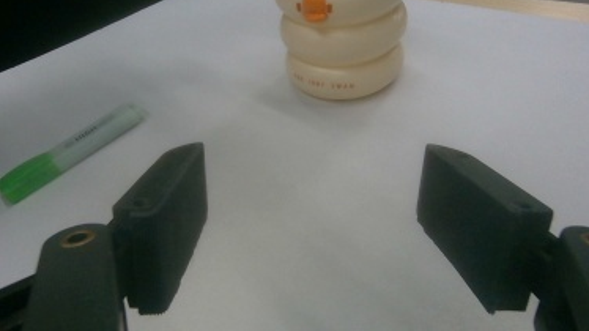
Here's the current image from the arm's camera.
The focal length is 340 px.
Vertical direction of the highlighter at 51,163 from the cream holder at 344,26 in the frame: down
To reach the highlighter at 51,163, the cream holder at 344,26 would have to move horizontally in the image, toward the left.
